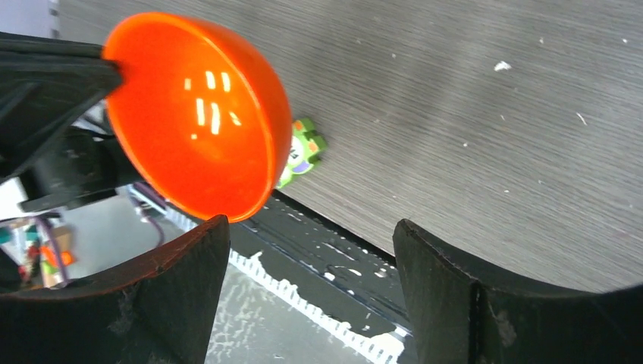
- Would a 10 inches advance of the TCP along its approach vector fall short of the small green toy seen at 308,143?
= no
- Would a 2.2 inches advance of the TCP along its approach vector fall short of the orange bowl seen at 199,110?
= yes
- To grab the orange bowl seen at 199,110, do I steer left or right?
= left
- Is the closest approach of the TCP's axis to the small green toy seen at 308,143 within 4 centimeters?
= no
